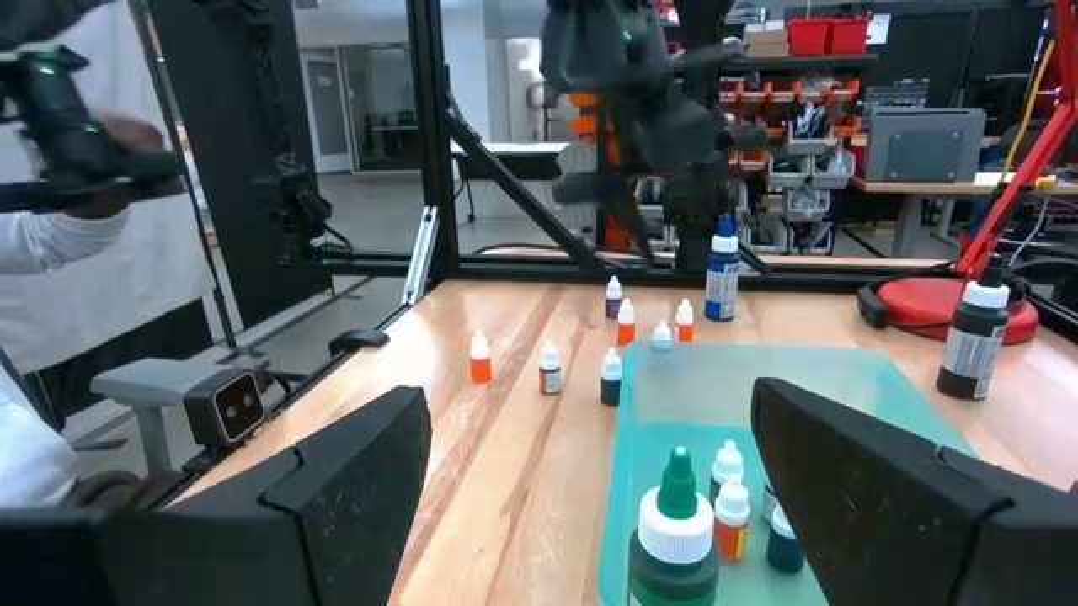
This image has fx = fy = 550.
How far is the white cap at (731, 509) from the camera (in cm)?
28.7
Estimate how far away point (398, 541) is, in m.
0.086
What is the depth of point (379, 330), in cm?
62.1
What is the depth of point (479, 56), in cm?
429.1
